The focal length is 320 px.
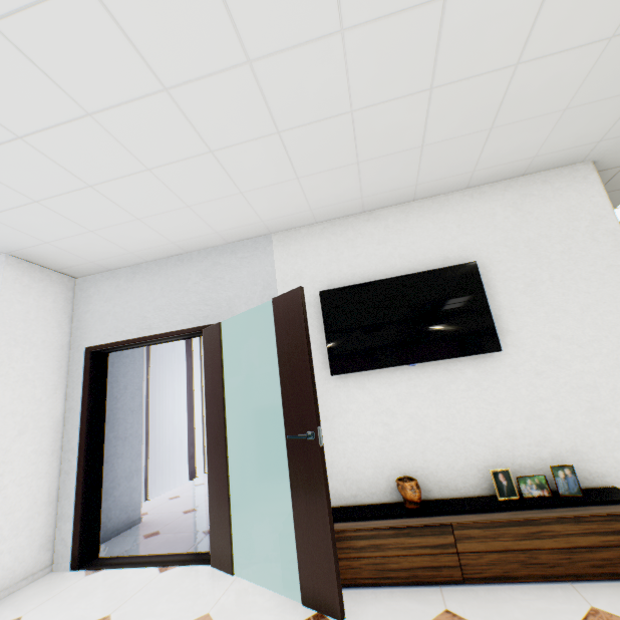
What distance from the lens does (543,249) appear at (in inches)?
111

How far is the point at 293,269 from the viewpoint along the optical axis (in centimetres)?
330

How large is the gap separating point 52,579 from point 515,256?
5.07 m

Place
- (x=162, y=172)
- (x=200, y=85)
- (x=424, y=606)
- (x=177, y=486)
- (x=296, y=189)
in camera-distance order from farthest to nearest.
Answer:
1. (x=177, y=486)
2. (x=296, y=189)
3. (x=162, y=172)
4. (x=424, y=606)
5. (x=200, y=85)

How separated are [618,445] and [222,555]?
3.20 metres

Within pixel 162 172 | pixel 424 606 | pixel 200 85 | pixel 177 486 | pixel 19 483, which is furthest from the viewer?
pixel 177 486

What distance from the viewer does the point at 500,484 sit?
7.89ft

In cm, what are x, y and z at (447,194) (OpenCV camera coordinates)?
(135, -114, 312)

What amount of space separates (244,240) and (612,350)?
345 cm

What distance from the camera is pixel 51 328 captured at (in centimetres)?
352

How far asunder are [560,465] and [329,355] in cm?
189

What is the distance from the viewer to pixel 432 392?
2.75 metres

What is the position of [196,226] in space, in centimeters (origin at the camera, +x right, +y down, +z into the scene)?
(-111, -82, 314)

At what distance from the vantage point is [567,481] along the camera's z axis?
229 centimetres

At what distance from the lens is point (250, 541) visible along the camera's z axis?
2.80 m

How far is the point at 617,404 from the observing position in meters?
2.44

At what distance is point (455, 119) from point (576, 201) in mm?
1528

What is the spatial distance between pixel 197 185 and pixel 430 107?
5.92 feet

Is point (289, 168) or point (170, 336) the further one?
point (170, 336)

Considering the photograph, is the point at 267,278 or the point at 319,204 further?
the point at 267,278

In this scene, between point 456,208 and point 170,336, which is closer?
point 456,208

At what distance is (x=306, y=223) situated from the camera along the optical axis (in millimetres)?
3336

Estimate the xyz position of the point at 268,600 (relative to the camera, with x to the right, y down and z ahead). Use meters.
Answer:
(-0.28, 1.95, 2.18)
